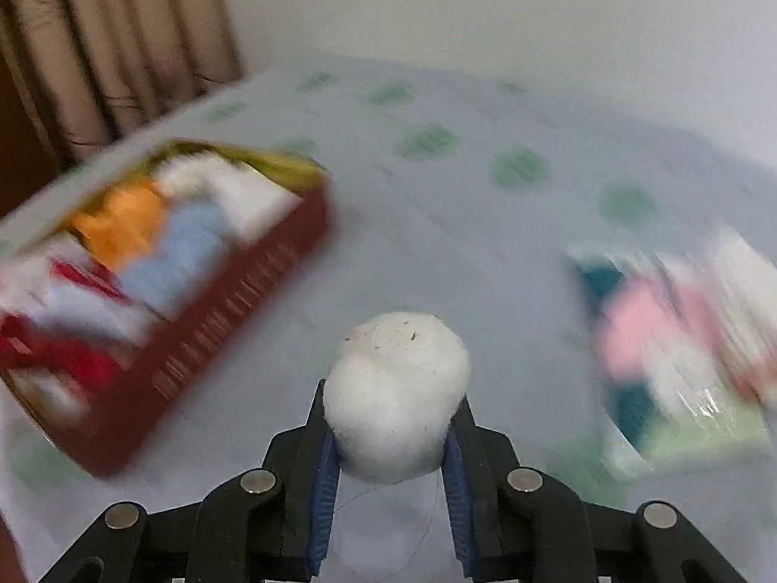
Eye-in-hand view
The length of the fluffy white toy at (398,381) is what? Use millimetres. 43 millimeters
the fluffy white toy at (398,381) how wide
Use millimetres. 31 millimeters
